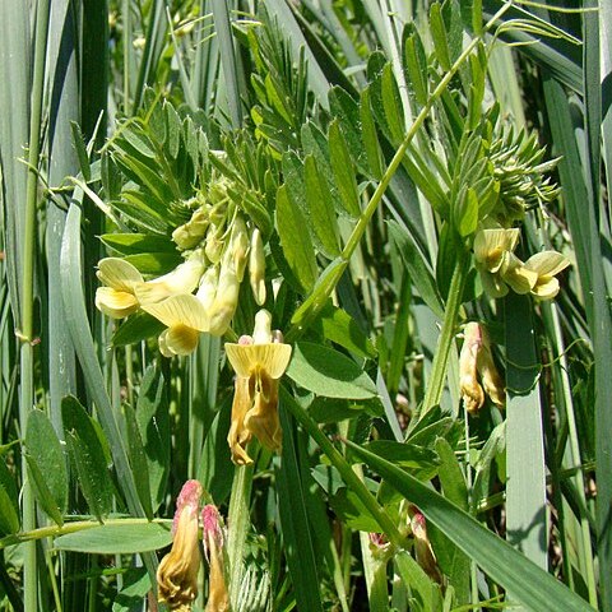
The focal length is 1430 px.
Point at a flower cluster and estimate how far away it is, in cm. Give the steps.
Location: (199, 272)
Edge pixels: (114, 318), (258, 228)
Span in the image = √((258 - 114)² + (318 - 228)²) = 170 px
Real span ≈ 2.9 cm
Distance = focal length · real span / span in the image = 1430 · 2.9 / 170 = 24.4 cm
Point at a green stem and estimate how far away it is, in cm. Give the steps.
Location: (446, 334)
Edge pixels: (426, 413), (464, 251)
Span in the image = √((464 - 426)² + (413 - 251)²) = 166 px
Real span ≈ 3.1 cm
Distance = focal length · real span / span in the image = 1430 · 3.1 / 166 = 26.7 cm
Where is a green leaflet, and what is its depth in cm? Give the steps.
Location: (117, 538)
Edge pixels: (54, 543), (170, 534)
Span in the image = √((170 - 54)² + (543 - 534)²) = 116 px
Real span ≈ 2.1 cm
Distance = focal length · real span / span in the image = 1430 · 2.1 / 116 = 25.9 cm
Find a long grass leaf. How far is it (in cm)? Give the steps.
Location: (93, 365)
Edge pixels: (70, 207), (152, 579)
Span in the image = √((152 - 70)² + (579 - 207)²) = 381 px
Real span ≈ 6.9 cm
Distance = focal length · real span / span in the image = 1430 · 6.9 / 381 = 25.9 cm
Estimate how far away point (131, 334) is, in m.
0.262
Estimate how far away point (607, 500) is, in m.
0.254
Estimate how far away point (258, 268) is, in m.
0.247
